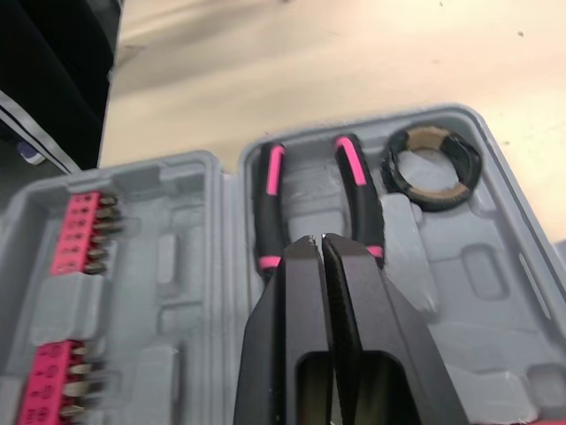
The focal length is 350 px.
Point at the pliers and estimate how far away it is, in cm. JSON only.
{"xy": [366, 212], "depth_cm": 15.1}
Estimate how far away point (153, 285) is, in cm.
16.2
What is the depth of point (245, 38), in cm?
26.3
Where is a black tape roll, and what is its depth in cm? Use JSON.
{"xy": [411, 139], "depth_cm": 17.2}
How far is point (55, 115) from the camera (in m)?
0.78
